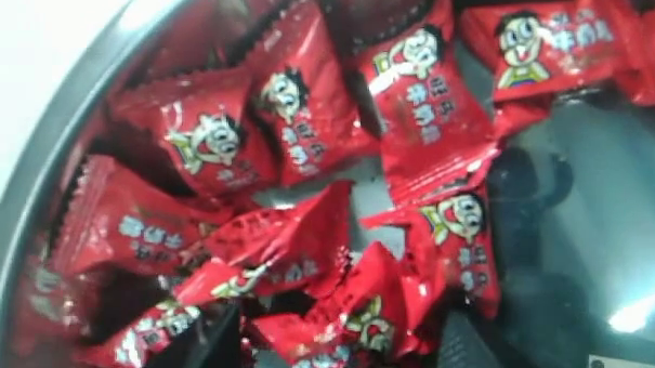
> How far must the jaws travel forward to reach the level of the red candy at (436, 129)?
~0.5 inches
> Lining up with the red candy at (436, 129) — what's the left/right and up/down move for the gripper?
0.8 inches right / 1.8 inches up
